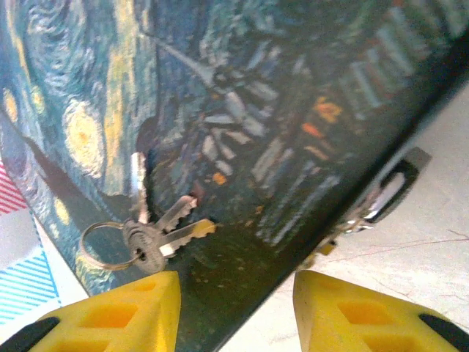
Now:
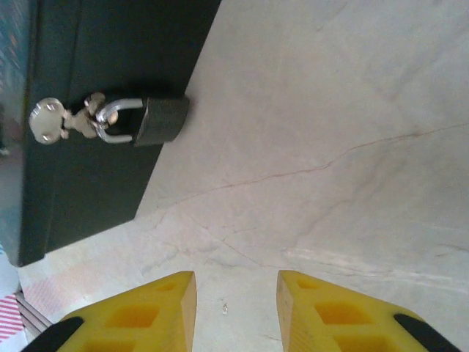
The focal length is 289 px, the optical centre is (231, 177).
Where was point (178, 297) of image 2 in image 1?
on the gripper
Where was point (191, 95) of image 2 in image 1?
hidden
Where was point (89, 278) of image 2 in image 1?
hidden
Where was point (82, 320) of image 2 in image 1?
on the gripper
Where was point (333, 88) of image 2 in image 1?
out of view
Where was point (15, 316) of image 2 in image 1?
out of view
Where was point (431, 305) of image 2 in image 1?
out of view
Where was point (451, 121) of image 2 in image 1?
out of view
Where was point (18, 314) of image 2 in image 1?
out of view
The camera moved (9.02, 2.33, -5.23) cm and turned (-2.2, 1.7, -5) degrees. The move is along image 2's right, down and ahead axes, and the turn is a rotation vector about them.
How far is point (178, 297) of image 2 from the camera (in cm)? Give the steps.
Match in image 1: it moves with the camera, so can't triangulate
Depth ≈ 7.2 cm
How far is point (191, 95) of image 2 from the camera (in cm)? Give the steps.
Match in image 1: hidden, so can't triangulate
Depth ≈ 17.4 cm
